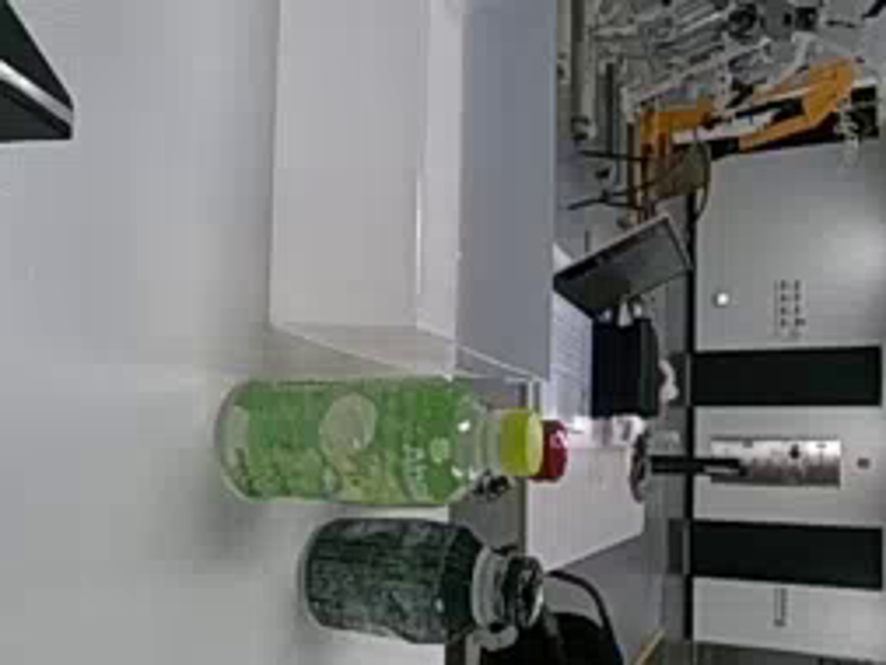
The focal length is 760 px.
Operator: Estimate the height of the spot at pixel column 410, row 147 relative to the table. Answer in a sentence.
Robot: Its height is 8.6 cm.
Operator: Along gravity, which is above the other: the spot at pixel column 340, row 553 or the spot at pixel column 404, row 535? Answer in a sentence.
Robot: The spot at pixel column 404, row 535 is higher.
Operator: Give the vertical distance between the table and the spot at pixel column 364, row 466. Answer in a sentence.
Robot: Its height is 8.0 cm.
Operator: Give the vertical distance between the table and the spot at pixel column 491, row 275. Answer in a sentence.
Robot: It's 3.9 cm up.
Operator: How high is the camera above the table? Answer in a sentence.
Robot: The camera is at 24.7 cm.
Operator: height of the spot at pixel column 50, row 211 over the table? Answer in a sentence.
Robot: Its height is 0.0 cm.
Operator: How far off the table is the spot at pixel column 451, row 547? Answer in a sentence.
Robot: It's 8.8 cm up.
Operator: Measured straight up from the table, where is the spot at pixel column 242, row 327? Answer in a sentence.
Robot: Its height is 0.0 cm.
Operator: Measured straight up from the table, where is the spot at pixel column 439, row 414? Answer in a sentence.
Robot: It's 11.5 cm up.
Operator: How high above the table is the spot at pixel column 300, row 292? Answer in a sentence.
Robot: It's 2.0 cm up.
